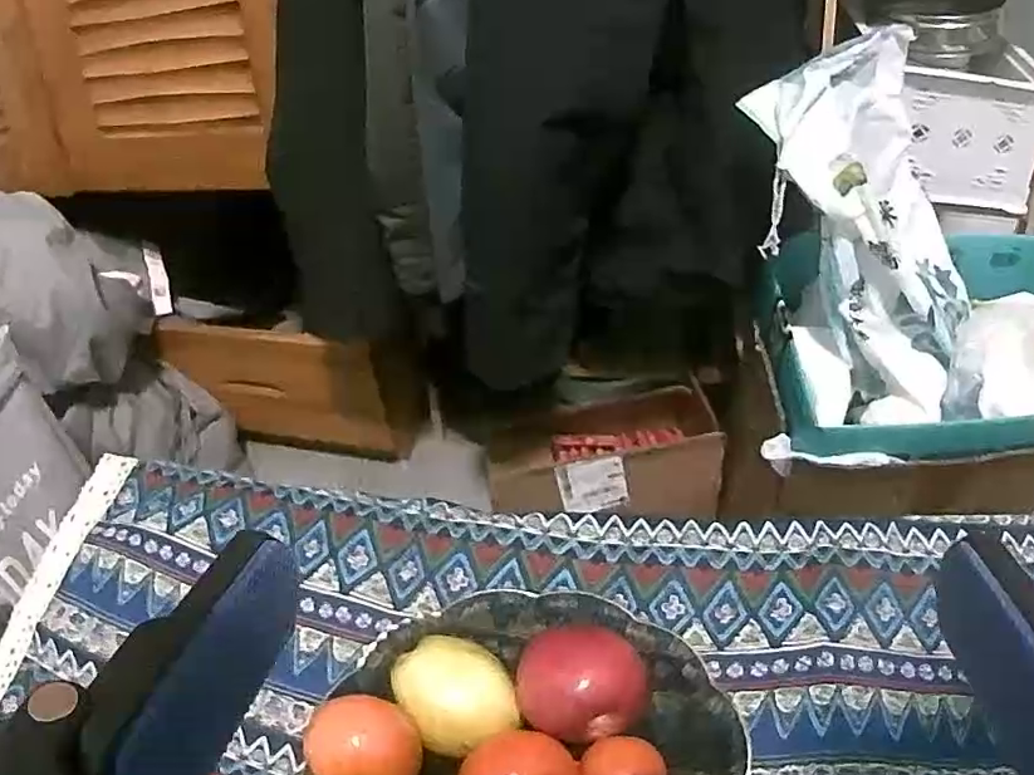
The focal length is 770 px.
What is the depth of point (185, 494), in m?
0.514
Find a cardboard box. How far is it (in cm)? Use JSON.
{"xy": [670, 477], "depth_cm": 86.9}
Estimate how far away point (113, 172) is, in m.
0.764
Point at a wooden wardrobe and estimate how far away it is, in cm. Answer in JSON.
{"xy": [42, 47], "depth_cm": 65.8}
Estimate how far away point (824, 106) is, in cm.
60.0
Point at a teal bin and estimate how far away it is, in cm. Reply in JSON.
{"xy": [998, 268], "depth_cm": 82.5}
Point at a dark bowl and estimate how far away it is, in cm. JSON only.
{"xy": [691, 721], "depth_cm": 39.3}
